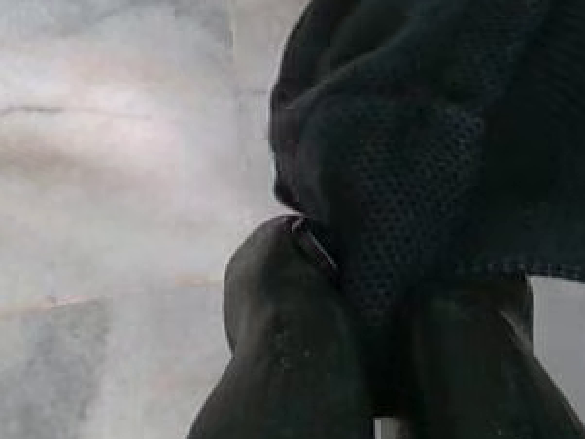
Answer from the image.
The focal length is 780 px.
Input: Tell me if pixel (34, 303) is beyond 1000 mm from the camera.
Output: no
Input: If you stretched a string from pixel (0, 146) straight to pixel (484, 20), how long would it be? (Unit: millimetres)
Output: 701 mm
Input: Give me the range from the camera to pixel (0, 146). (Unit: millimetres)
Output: 716 mm
